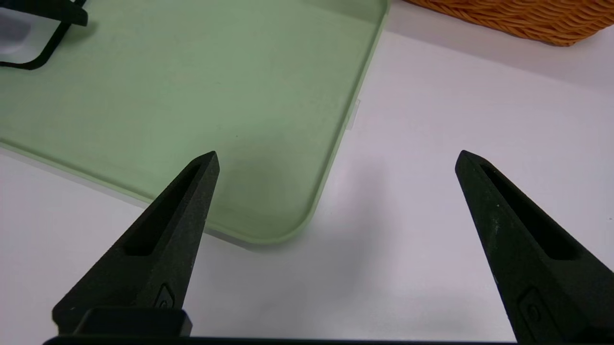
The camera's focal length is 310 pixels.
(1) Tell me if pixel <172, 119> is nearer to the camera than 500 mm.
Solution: Yep.
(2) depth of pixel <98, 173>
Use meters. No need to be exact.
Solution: 0.22 m.
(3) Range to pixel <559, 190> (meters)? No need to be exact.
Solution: 0.23 m.
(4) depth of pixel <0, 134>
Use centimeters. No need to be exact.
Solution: 23 cm.
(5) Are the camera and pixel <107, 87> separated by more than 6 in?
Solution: Yep.
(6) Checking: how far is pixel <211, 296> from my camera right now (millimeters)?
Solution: 193 mm.
